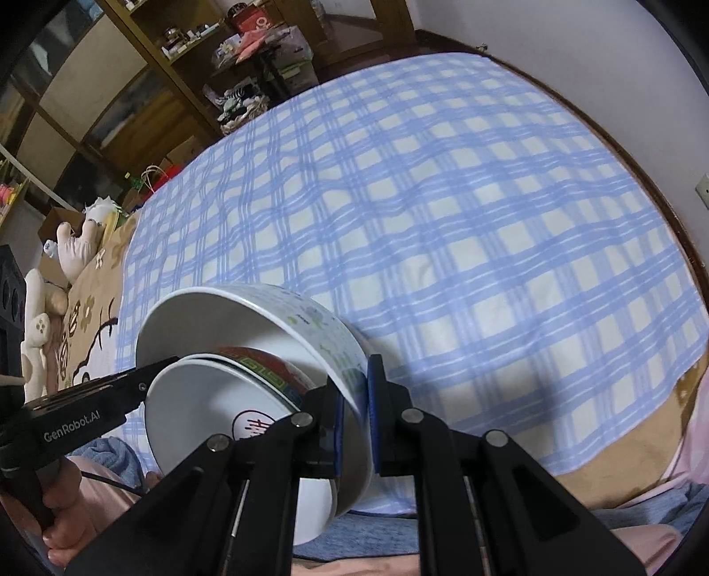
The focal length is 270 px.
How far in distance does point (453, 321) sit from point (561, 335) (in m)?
0.10

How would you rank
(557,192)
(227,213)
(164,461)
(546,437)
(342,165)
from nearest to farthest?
1. (164,461)
2. (546,437)
3. (557,192)
4. (342,165)
5. (227,213)

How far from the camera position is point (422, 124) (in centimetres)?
29.3

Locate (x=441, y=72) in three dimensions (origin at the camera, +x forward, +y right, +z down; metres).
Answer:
(0.339, 0.153, -0.385)

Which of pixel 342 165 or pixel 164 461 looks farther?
pixel 342 165

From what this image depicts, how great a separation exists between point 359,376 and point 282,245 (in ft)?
0.71

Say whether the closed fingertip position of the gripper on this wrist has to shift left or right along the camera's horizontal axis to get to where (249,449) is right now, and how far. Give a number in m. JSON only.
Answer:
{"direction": "left", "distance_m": 0.033}

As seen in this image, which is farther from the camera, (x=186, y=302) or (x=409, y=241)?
(x=409, y=241)

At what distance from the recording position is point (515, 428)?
167 millimetres

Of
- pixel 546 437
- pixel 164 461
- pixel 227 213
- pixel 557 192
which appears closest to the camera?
pixel 164 461

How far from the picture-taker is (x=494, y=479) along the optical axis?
0.05m

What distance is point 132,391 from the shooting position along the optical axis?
10.5cm

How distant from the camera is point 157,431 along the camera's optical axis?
0.387ft

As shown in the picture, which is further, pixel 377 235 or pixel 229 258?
pixel 229 258

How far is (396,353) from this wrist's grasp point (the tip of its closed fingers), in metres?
0.10

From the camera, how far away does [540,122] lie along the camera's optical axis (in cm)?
25.1

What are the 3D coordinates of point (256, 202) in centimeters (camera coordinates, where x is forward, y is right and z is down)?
(33.7, -12.9, -12.3)

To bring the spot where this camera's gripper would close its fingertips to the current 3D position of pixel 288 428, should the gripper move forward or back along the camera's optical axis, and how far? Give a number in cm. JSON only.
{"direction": "back", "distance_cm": 5.5}

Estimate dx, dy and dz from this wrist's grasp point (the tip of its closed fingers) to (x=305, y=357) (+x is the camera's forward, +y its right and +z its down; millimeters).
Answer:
(31, -30, 2)

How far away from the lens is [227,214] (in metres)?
0.35

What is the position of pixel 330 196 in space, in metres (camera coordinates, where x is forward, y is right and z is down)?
(0.289, -0.025, -0.109)

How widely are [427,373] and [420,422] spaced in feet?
0.45

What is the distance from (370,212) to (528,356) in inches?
7.84

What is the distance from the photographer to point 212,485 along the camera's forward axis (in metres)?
0.05

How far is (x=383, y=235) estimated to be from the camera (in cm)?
25.3

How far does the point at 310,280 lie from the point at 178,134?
1.53 metres

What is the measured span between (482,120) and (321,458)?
38.0 cm
